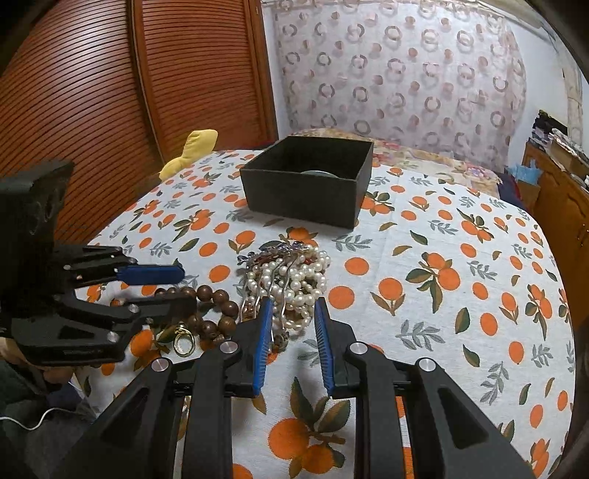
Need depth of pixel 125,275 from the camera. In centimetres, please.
14.7 cm

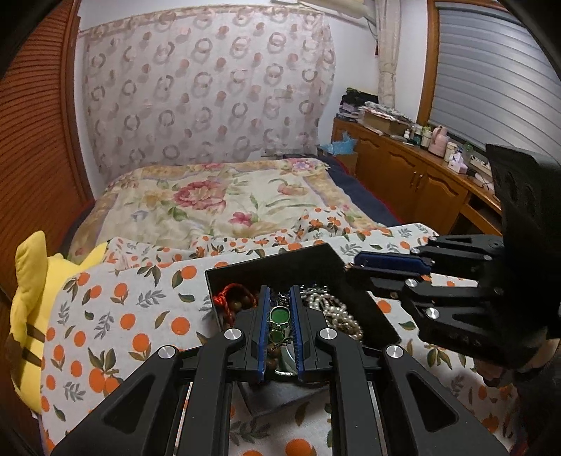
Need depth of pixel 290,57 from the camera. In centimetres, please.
141.0 cm

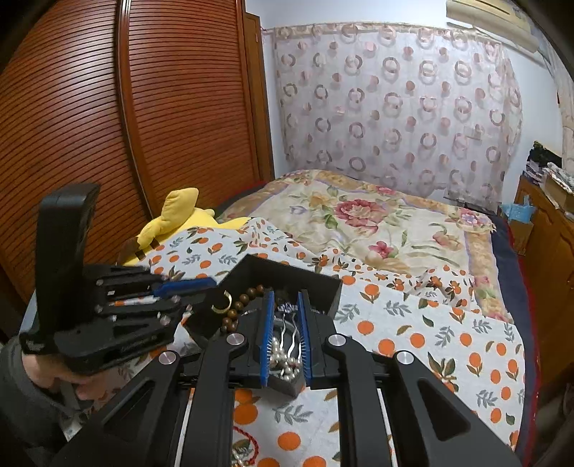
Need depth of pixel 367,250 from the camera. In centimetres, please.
77.7 cm

